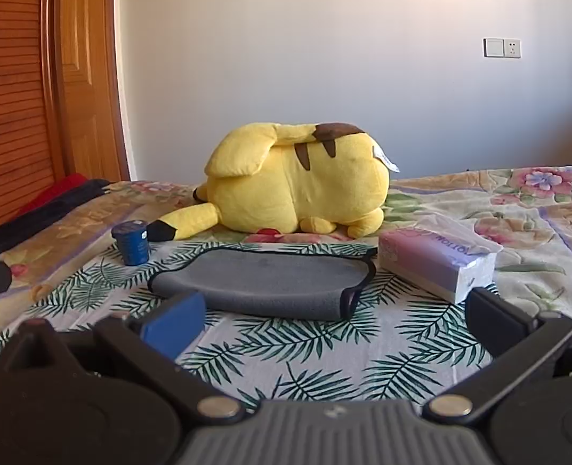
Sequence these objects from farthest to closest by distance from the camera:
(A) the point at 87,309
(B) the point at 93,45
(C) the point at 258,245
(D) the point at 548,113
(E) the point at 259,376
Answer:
(B) the point at 93,45, (D) the point at 548,113, (C) the point at 258,245, (A) the point at 87,309, (E) the point at 259,376

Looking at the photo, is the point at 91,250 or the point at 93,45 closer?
the point at 91,250

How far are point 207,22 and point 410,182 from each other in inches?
53.75

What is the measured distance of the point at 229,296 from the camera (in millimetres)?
520

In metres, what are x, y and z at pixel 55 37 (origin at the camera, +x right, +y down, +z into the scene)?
(-0.691, -0.535, 0.901)

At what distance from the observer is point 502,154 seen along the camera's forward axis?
158.6 centimetres

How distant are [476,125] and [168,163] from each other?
1.583 meters

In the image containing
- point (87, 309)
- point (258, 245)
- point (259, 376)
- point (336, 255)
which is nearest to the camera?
point (259, 376)

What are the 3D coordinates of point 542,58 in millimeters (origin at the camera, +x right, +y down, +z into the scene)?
(1134, -765, 1363)

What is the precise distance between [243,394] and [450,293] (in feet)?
0.932

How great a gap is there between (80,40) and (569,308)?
212.9 cm

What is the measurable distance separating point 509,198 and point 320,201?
47.8 cm

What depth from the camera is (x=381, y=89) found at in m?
1.642

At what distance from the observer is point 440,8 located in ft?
4.681

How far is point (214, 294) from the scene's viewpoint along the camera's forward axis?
52.7cm

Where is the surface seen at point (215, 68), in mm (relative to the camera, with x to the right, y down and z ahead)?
(-365, -792, 1804)

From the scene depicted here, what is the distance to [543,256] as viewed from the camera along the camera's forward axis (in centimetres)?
57.7

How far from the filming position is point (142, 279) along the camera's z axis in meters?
0.626

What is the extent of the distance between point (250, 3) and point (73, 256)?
1.457m

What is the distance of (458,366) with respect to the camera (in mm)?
366

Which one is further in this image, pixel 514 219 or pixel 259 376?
pixel 514 219

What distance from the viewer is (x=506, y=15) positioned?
4.418 feet

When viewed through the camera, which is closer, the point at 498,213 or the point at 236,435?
the point at 236,435
